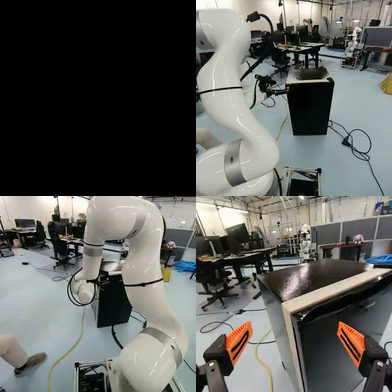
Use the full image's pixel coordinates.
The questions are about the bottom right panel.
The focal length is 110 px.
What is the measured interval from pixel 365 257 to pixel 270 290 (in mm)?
3643

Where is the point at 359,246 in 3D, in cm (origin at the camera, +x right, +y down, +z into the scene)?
(163.6, -117.8, 276.5)

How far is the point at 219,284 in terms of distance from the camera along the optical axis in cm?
190.1

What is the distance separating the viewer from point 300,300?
0.276 m

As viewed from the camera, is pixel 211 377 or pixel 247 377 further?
pixel 247 377

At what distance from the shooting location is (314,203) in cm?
579.9

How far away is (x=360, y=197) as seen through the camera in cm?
559.2

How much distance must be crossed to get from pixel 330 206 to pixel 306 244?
134.2 cm

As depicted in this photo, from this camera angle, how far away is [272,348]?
3.518 ft

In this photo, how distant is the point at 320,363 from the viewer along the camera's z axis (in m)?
0.321

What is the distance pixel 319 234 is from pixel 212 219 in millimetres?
4699

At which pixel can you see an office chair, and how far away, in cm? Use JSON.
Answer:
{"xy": [214, 276], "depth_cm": 171.1}

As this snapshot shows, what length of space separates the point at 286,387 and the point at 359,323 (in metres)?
0.764

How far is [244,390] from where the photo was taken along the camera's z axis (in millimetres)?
758

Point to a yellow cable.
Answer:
(271,389)

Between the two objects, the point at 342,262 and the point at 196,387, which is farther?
the point at 342,262

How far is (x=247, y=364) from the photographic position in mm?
940

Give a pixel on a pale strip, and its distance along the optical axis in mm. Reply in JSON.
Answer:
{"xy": [335, 290], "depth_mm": 306}

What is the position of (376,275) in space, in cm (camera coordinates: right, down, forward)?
(28.0, -6.3, 36.8)

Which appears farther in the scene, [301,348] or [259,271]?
[259,271]
